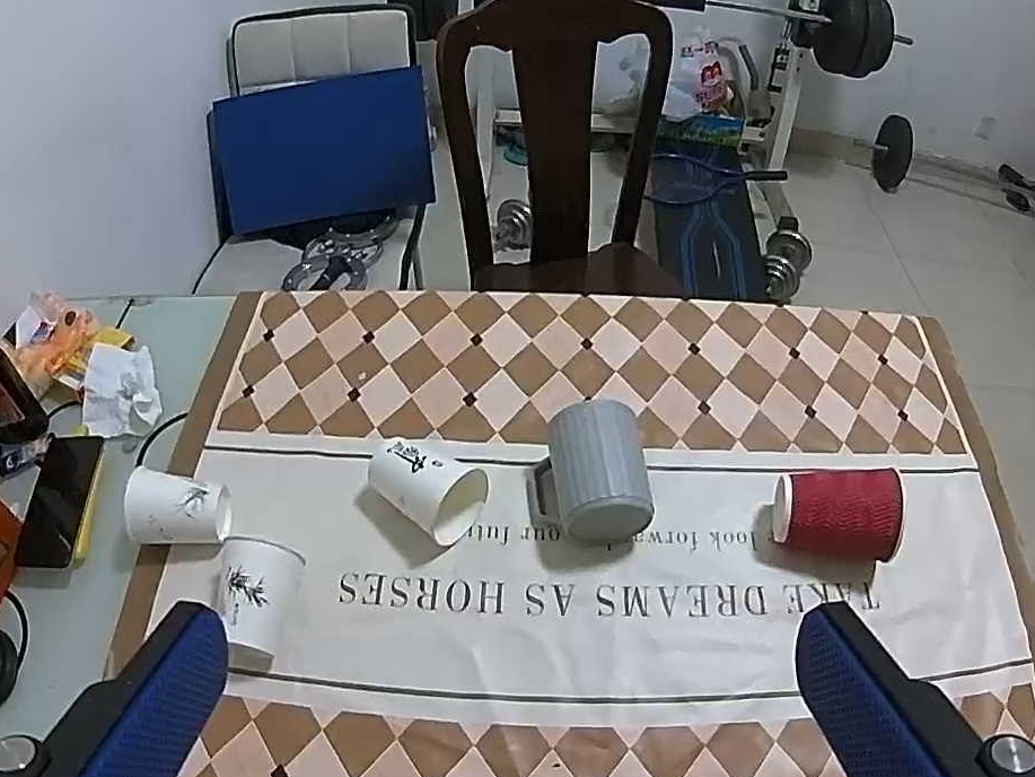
Grasp planning: width of the white paper cup at (426, 489)? Answer: 6.3 cm
Which of the grey mug at (599, 471) or the dark wooden chair at (560, 134) is the shorter distance from the camera? Answer: The grey mug
What's the physical length of the white paper cup at (426, 489)? Answer: 10.8 cm
Which has more distance from the camera: the white paper cup at (426, 489) or the checked tablecloth at (569, 767)? Answer: The white paper cup
which one closer to camera, the barbell rack at (819, 17) or the red ribbed paper cup at (838, 516)? Answer: The red ribbed paper cup
